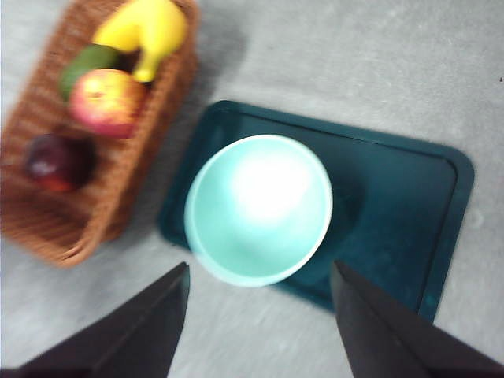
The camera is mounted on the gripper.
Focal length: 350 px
Given the apple and the green fruit seen at x=89, y=62, the object more distant from the gripper's fingertips is the green fruit.
The banana is the target; the vertical direction the wicker basket seen at x=119, y=198 needs to travel in the image is up.
To come in line with the gripper, the banana has to travel across the image to the right.
The correct sideways move for the gripper to avoid the wicker basket seen at x=119, y=198 is to the right.
